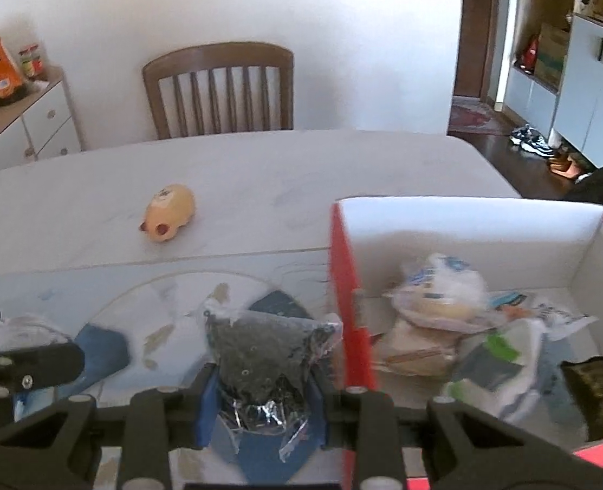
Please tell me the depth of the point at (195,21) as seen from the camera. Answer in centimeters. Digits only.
103.9
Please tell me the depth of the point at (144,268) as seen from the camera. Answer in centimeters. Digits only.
40.3
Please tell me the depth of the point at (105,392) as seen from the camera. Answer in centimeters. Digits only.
29.0
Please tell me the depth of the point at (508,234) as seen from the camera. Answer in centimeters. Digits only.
32.7
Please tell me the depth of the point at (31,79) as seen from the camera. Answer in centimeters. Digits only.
94.5
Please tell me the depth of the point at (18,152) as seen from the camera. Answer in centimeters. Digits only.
82.9
